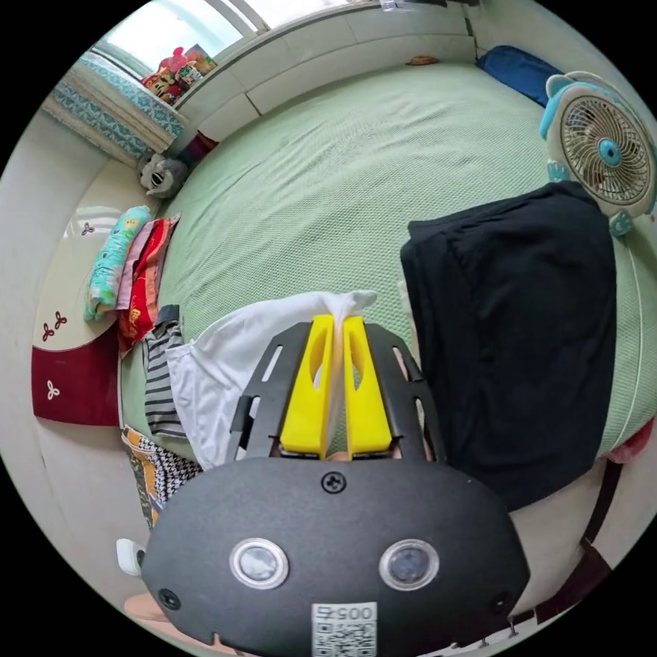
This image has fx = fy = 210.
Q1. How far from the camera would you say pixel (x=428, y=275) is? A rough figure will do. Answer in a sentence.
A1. Its depth is about 7 in.

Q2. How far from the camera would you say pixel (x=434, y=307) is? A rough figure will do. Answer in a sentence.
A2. Its depth is about 7 in.

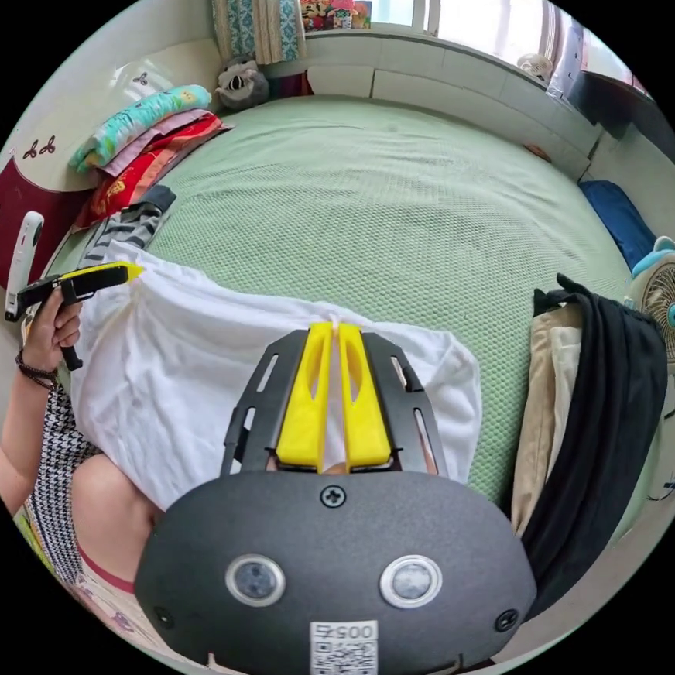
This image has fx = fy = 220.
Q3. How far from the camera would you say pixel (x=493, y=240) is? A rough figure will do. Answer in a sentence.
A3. Its depth is about 11 in.

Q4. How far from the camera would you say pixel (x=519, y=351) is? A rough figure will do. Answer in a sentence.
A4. Its depth is about 8 in.

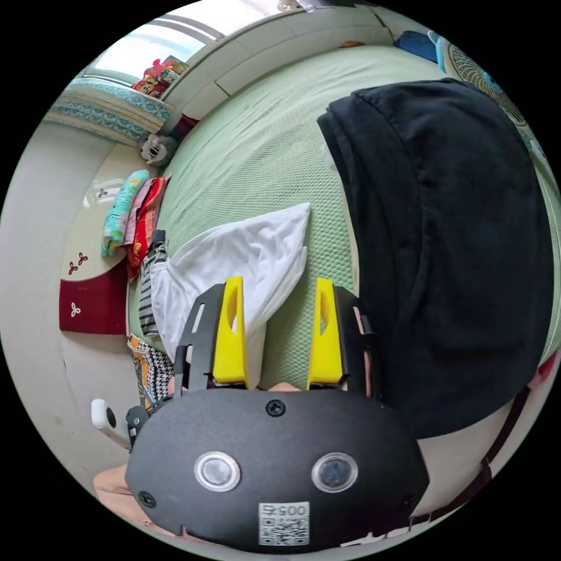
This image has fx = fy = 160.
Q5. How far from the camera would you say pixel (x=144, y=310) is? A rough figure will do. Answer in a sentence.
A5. Its depth is about 21 in.

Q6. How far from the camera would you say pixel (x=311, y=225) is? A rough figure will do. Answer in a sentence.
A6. Its depth is about 9 in.

